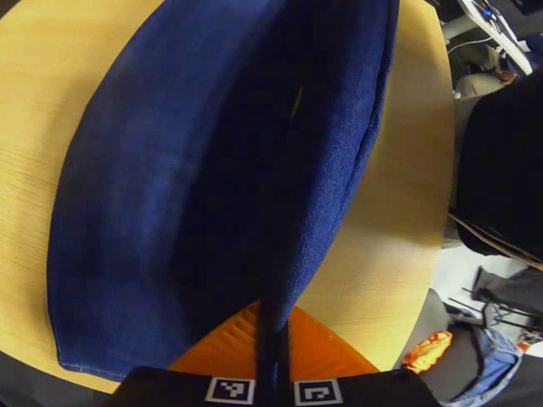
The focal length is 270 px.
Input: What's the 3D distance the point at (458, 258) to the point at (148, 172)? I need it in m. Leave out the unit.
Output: 2.315
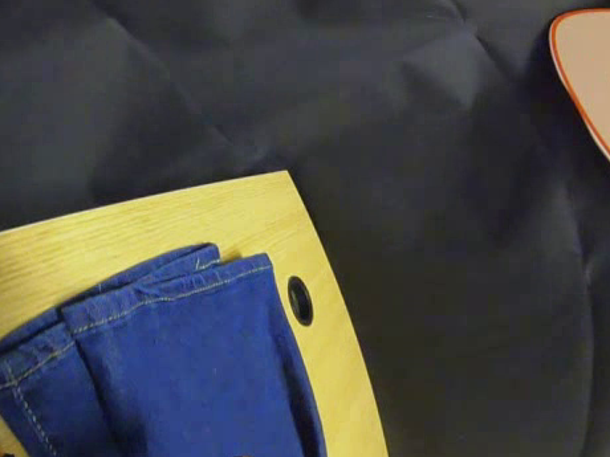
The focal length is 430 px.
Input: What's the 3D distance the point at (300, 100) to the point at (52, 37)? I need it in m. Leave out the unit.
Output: 0.298
